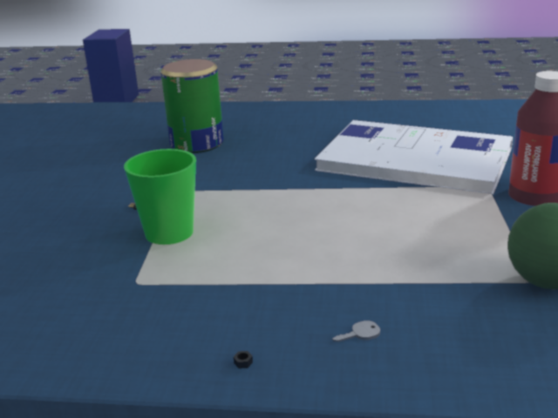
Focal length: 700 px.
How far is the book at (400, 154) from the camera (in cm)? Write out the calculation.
Real size: about 21.7 cm
Edges: (326, 147), (504, 165)
Apparent size = sqrt((504 - 326)^2 + (165 - 147)^2) = 179 px
Distance from the camera = focal length * real size / apparent size = 700 * 21.7 / 179 = 84.9 cm
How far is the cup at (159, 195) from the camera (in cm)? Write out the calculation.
Real size: about 9.9 cm
Edges: (159, 150), (159, 244)
Apparent size = 244 - 150 = 94 px
Distance from the camera = focal length * real size / apparent size = 700 * 9.9 / 94 = 73.7 cm
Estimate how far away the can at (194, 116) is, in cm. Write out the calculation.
Real size: about 12.5 cm
Edges: (187, 59), (199, 152)
Apparent size = sqrt((199 - 187)^2 + (152 - 59)^2) = 94 px
Distance from the camera = focal length * real size / apparent size = 700 * 12.5 / 94 = 93.1 cm
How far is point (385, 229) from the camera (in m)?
0.71
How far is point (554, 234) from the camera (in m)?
0.56
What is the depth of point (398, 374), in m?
0.52
